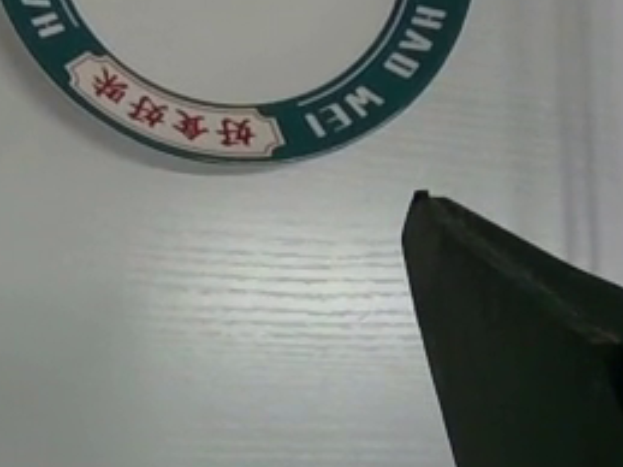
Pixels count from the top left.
<question>the depth at the spot at pixel (x=39, y=420)?
(A) 187 mm
(B) 515 mm
(C) 311 mm
(D) 113 mm</question>
<answer>(C)</answer>
<question>How far is the spot at pixel (x=1, y=176) from where the picture was taken?
(A) 633 mm
(B) 313 mm</question>
<answer>(B)</answer>
<question>So how much further back is the spot at pixel (x=157, y=95) than the spot at pixel (x=470, y=244), then?
(A) 62 mm
(B) 112 mm
(C) 35 mm
(D) 200 mm</question>
<answer>(D)</answer>
<question>depth from camera for the spot at pixel (x=482, y=30)
(A) 368 mm
(B) 208 mm</question>
<answer>(A)</answer>
<question>Where along the depth axis is the spot at pixel (x=220, y=121), counting from the camera?
(A) 328 mm
(B) 1273 mm
(C) 646 mm
(D) 2509 mm</question>
<answer>(A)</answer>
<question>Quick one: depth of the spot at pixel (x=145, y=444)?
(A) 686 mm
(B) 320 mm</question>
<answer>(B)</answer>
